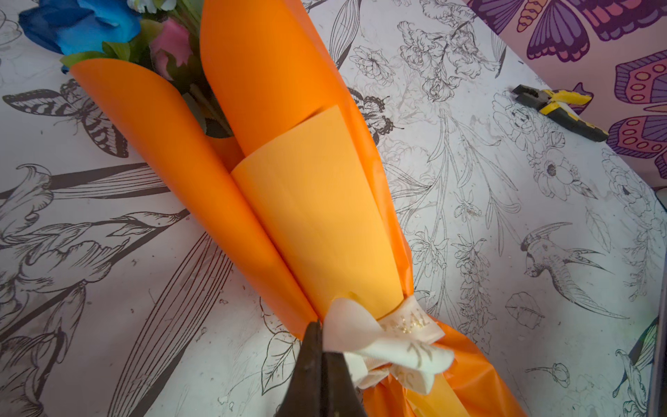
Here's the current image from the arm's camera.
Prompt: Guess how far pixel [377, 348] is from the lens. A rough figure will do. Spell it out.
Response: Seventy-seven millimetres

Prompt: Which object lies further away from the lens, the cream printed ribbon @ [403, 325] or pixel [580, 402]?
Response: Pixel [580, 402]

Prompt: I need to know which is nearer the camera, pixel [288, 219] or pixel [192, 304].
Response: Pixel [288, 219]

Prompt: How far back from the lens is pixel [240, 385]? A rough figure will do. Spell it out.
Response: One hundred sixty-one millimetres

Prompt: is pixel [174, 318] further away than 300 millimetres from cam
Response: No

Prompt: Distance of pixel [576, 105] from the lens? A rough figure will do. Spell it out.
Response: Four hundred twelve millimetres

